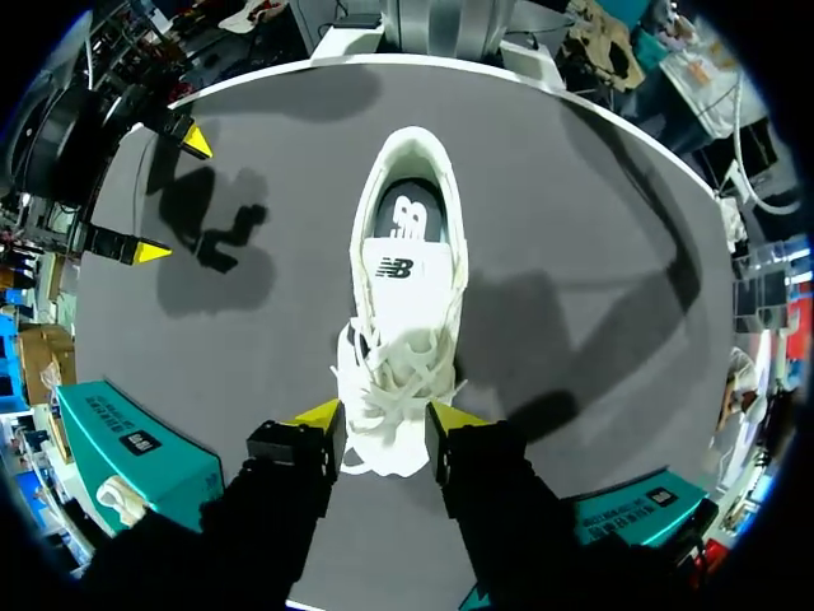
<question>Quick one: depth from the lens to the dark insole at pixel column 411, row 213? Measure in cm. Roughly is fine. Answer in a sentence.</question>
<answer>The dark insole at pixel column 411, row 213 is at a depth of 23 cm.</answer>
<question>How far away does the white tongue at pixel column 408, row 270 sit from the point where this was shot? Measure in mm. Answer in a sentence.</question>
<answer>The camera is separated from the white tongue at pixel column 408, row 270 by 177 mm.</answer>
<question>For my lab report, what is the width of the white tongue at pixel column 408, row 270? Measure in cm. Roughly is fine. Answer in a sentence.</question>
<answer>Side to side, the width of the white tongue at pixel column 408, row 270 is about 5 cm.</answer>
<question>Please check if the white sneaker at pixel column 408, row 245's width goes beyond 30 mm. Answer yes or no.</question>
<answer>Yes.</answer>
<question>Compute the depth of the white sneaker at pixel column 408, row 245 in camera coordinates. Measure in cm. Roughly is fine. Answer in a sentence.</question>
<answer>In camera coordinates, the white sneaker at pixel column 408, row 245 has a depth of 18 cm.</answer>
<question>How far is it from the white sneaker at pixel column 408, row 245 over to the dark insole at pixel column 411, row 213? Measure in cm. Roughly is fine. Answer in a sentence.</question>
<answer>Measured point to point, the white sneaker at pixel column 408, row 245 and the dark insole at pixel column 411, row 213 are 6 cm apart.</answer>
